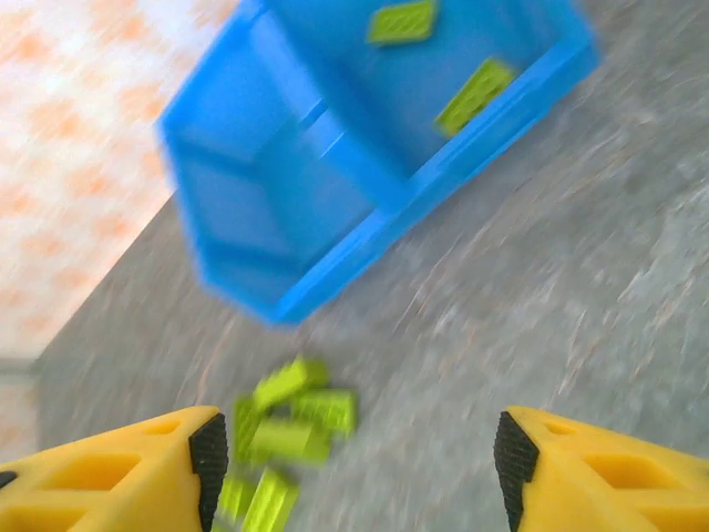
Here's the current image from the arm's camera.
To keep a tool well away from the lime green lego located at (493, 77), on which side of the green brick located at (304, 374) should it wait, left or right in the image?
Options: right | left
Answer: left
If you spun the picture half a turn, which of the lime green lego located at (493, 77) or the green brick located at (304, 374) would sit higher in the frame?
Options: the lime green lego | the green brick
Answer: the green brick
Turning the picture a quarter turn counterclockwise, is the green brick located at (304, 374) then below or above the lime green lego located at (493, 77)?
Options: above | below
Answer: below
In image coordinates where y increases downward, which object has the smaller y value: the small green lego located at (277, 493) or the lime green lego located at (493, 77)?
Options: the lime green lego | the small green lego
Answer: the lime green lego
